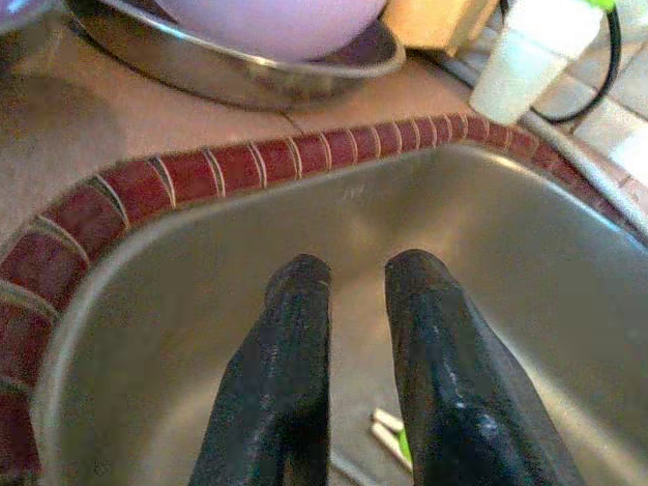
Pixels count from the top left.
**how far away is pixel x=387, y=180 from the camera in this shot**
about 23.8 centimeters

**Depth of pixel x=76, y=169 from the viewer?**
about 12.2 centimeters

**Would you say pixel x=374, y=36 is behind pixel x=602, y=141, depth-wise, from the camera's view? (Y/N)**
N

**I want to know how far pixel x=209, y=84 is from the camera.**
about 16.5 centimeters

